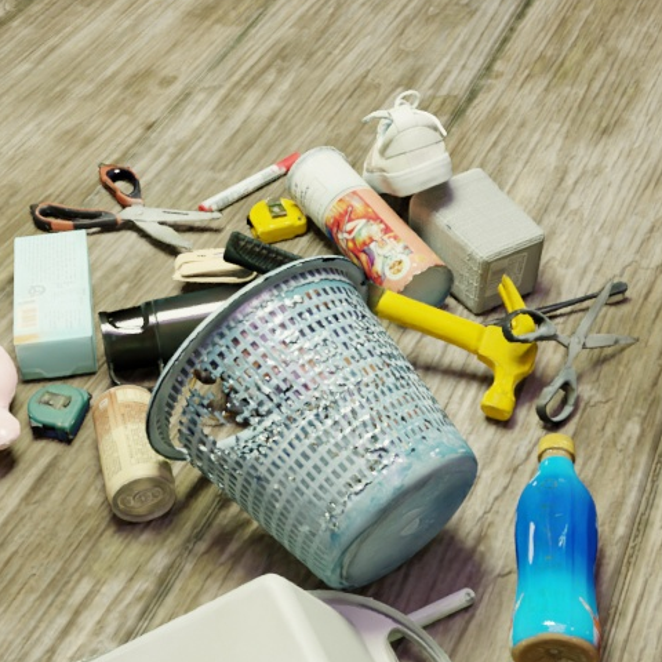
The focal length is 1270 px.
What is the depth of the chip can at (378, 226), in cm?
128.6
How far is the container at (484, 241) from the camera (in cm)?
126.0
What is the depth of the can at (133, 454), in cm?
109.1
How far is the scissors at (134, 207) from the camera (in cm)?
139.1
